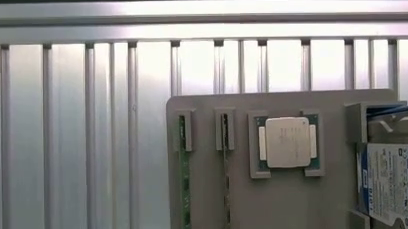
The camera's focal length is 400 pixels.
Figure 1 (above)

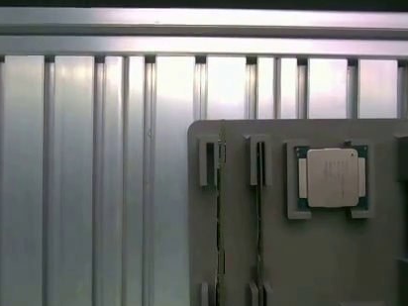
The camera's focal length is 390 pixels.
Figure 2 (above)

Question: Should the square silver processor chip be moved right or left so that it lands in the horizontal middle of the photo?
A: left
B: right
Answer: A: left

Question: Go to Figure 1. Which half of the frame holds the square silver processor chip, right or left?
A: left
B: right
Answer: B: right

